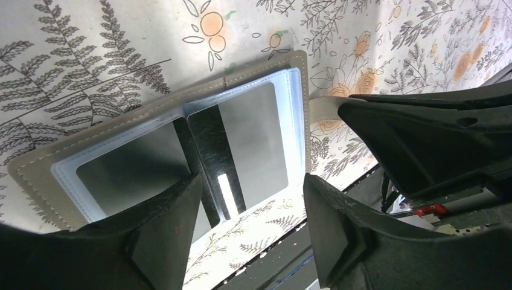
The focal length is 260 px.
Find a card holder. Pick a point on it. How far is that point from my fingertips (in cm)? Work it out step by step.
Where the fingertips would meet: at (253, 180), depth ≈ 14.9 cm
Card holder: at (221, 131), depth ≈ 15.0 cm
Ahead = object depth - fingertip depth = 15.0 - 14.9 = 0.1 cm
Right of the fingertips ≈ -1.9 cm
Down from the fingertips ≈ -2.8 cm
Distance = √(ahead² + right² + down²) = √(0.1² + (-1.9)² + (-2.8)²) = 3.4 cm
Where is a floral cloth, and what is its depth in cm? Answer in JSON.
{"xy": [98, 54], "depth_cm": 10.9}
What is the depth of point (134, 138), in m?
0.126
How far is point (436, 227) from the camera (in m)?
0.164
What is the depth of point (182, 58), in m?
0.129
